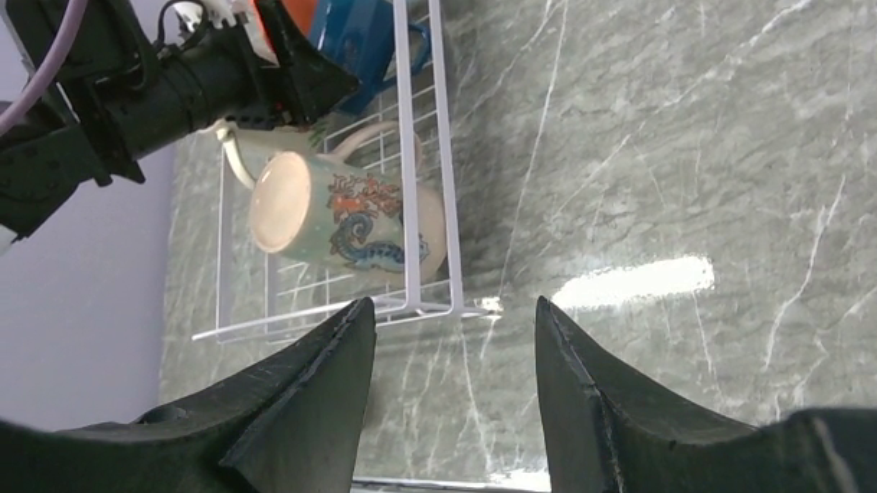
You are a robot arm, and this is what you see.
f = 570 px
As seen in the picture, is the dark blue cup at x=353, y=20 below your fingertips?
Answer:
No.
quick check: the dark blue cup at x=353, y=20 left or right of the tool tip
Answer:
Left, I think.
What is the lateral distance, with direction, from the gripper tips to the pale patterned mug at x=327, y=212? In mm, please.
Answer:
Looks like 97 millimeters left.
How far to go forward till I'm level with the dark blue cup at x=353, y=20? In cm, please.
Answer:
38.8 centimeters from the fingertips.
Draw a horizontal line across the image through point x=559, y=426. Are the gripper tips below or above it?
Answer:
In the image, the gripper tips are above point x=559, y=426.
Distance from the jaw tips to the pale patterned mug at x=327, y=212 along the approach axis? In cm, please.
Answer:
18.8 centimeters in the pointing direction.
